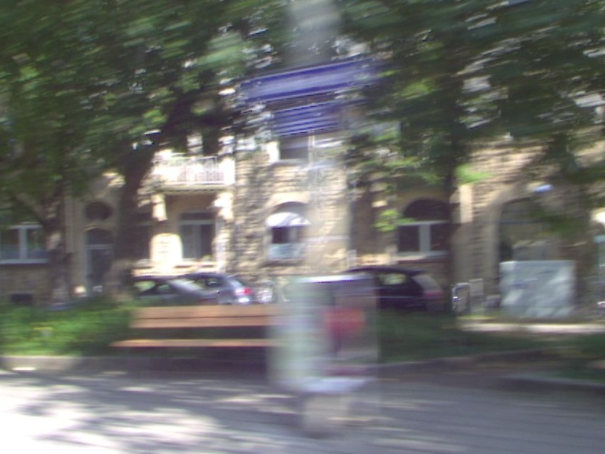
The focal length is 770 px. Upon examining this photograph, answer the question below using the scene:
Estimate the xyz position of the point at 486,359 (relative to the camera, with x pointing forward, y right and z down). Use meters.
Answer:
(10.02, 2.40, 1.66)

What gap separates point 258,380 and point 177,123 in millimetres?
6253

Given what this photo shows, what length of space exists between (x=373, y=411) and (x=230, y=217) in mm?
22423

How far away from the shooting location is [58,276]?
84.2 feet

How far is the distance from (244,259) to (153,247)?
3.63 meters

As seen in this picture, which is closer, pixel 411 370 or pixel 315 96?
pixel 315 96

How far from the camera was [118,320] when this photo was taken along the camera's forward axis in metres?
10.5

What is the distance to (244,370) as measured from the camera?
9.35 m

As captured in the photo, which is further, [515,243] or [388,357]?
[515,243]

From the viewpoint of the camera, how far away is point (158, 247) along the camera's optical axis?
29248 millimetres

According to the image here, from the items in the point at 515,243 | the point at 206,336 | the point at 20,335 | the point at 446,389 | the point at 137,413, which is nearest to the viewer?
the point at 137,413

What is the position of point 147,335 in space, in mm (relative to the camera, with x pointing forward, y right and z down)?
(10293, -2090, 1403)

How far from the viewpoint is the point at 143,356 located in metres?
9.46

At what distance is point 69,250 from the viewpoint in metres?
29.0

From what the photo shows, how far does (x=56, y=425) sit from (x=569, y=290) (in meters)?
17.0

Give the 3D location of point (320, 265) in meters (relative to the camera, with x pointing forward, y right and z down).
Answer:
(6.09, 0.14, 0.30)

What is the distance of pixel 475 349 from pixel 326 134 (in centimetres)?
540

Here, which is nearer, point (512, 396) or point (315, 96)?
point (315, 96)

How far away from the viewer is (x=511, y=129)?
31.4 feet

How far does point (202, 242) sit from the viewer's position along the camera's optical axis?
29965 millimetres

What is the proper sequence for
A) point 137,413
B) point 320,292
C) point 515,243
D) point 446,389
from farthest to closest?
point 515,243, point 446,389, point 137,413, point 320,292

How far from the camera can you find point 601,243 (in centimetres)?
2542

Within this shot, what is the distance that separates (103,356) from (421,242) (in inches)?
925
